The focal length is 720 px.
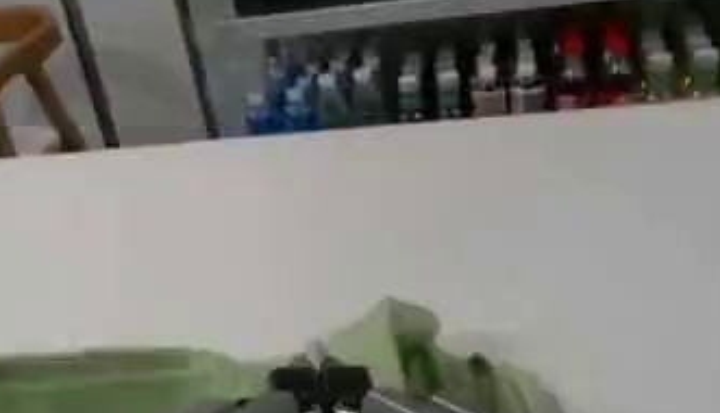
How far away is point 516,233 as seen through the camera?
0.443m

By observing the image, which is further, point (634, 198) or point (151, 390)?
point (634, 198)

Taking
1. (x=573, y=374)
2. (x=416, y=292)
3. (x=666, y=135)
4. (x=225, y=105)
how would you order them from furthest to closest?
(x=225, y=105), (x=666, y=135), (x=416, y=292), (x=573, y=374)

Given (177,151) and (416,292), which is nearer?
(416,292)

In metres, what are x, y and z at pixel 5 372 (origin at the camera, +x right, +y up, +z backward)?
(-0.190, -0.089, -0.367)

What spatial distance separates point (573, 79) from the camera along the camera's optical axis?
1.292 m

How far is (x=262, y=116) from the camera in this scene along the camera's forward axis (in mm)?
1423

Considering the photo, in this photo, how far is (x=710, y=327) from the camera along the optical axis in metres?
0.349

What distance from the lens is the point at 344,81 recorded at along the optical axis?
54.86 inches

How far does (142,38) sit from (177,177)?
157.9 centimetres

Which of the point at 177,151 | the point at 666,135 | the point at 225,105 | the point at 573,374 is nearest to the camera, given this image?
the point at 573,374

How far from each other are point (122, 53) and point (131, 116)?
196mm

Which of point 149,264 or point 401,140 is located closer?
point 149,264

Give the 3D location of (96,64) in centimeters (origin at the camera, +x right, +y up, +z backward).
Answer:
(-77.4, 41.7, -206.5)

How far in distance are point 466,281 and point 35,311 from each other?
0.267 meters

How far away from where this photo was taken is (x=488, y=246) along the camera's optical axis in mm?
434

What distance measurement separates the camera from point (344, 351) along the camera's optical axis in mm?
354

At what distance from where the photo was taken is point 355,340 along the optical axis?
1.163 ft

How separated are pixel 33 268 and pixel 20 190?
6.09 inches

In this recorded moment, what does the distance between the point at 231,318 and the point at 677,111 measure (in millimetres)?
371

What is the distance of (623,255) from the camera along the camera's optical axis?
40.8 cm

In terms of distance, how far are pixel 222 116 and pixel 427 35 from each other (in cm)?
46.4

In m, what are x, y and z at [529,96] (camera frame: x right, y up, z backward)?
(0.296, 0.193, -1.309)
